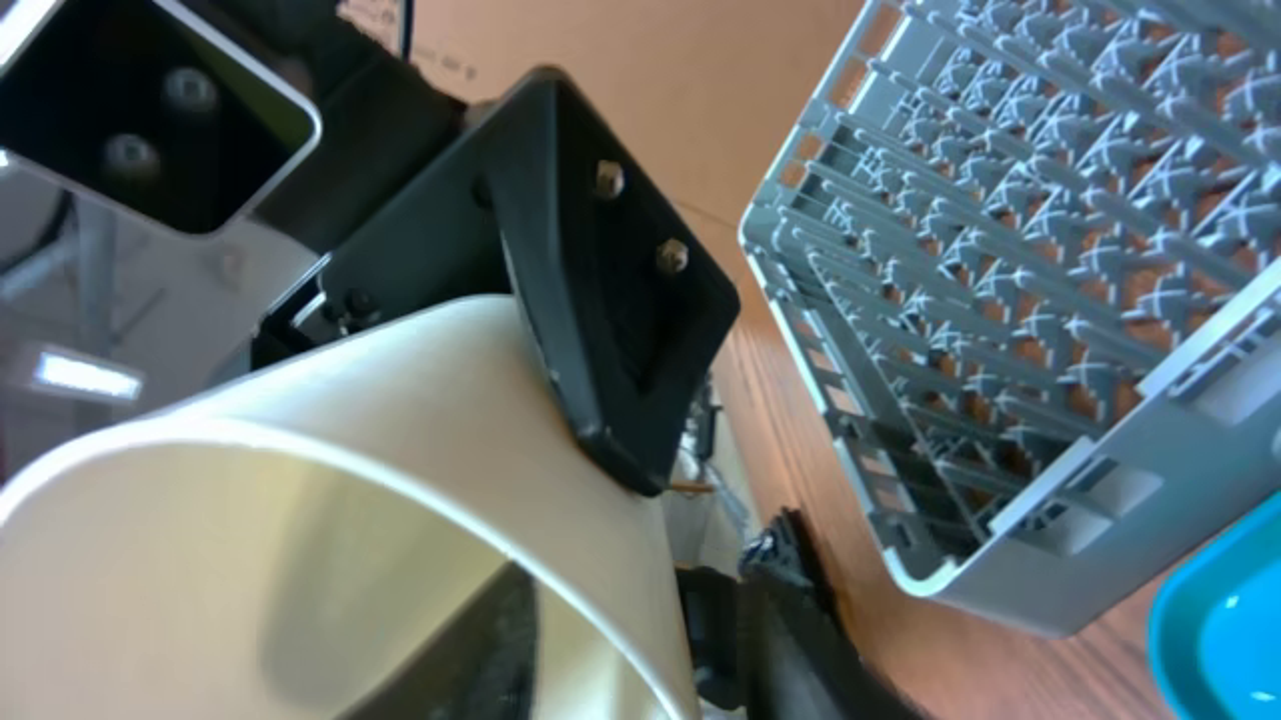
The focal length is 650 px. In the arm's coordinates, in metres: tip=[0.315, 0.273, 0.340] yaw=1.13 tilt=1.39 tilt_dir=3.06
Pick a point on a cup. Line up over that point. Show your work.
Cup: pixel (301, 541)
Where the gripper would land: right of the picture
Offset right in the picture ~ -0.037 m
Offset up in the picture ~ 0.013 m
Picture right, in the arm's axes = (cos(yaw), sin(yaw)) = (cos(1.13), sin(1.13)) = (0.427, 0.904)
Picture up, in the arm's axes = (-sin(yaw), cos(yaw)) = (-0.904, 0.427)
Move = offset right * picture right + offset up * picture up = -0.037 * (0.427, 0.904) + 0.013 * (-0.904, 0.427) = (-0.028, -0.028) m
Target = tip + move = (0.315, 0.273) + (-0.028, -0.028) = (0.287, 0.245) m
Distance to move = sqrt((-0.028)**2 + (-0.028)**2) = 0.040 m
Lined up before the move (within 0.02 m)? 0.040 >= 0.02, so no
